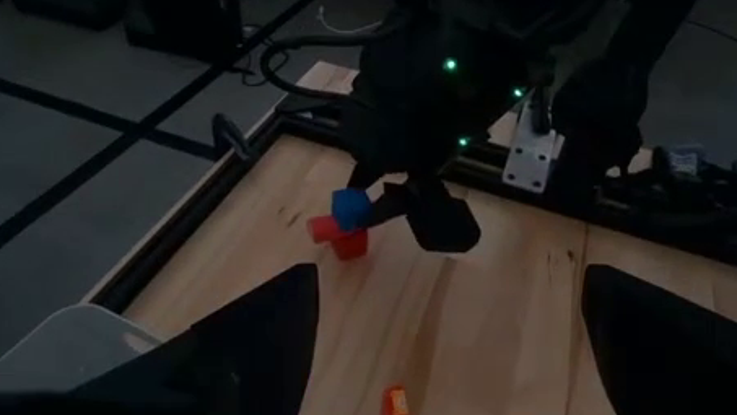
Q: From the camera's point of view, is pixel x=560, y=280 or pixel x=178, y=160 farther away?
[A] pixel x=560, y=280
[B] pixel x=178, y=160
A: [B] pixel x=178, y=160
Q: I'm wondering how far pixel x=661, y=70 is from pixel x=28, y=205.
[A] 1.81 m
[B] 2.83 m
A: [B] 2.83 m
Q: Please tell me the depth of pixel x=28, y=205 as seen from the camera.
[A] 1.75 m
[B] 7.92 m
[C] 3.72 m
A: [A] 1.75 m
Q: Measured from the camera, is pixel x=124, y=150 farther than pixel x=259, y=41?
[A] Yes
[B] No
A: [B] No
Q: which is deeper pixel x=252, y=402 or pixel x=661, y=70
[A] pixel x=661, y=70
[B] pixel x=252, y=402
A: [A] pixel x=661, y=70
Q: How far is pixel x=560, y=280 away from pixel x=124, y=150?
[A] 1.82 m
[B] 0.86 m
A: [A] 1.82 m
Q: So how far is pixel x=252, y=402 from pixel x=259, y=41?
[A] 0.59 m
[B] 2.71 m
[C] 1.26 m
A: [B] 2.71 m
